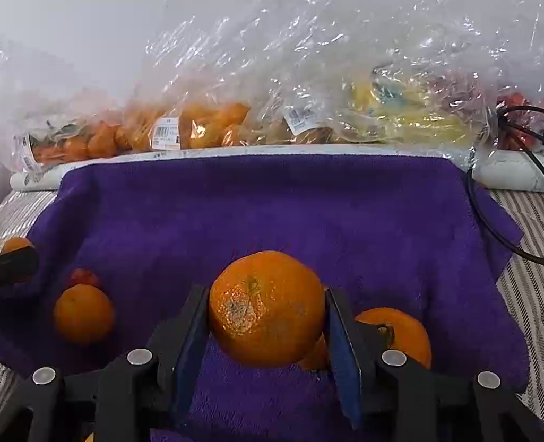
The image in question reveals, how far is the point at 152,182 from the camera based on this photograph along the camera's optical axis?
27.8cm

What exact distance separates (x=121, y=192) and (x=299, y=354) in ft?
0.82

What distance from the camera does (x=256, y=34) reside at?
0.30m

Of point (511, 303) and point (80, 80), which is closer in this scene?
point (511, 303)

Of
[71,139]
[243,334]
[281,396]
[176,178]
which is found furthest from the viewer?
[71,139]

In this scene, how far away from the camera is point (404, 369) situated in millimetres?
72

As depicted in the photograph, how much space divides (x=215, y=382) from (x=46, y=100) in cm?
40.3

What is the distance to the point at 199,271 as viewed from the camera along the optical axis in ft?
0.70

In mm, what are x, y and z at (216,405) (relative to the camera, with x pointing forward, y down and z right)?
(142, 91, -27)

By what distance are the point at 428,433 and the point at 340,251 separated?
15.6 cm

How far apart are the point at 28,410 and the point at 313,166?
0.734 ft

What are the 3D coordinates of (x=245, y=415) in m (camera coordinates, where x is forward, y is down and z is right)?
(0.136, 0.093, -0.012)

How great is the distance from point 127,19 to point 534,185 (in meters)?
0.49

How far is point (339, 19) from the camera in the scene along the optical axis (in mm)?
266

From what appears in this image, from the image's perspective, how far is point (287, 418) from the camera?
13.2 centimetres

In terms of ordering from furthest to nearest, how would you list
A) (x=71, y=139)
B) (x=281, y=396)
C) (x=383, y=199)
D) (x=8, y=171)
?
(x=8, y=171) > (x=71, y=139) > (x=383, y=199) > (x=281, y=396)

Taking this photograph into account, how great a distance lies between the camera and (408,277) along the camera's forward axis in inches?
6.89

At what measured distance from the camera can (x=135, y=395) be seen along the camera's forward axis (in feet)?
0.20

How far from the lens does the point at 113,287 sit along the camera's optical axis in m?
0.21

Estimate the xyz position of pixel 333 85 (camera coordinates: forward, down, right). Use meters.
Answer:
(0.269, -0.120, 0.055)

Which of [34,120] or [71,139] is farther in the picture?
[71,139]

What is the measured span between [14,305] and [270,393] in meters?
0.21

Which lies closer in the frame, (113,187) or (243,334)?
(243,334)
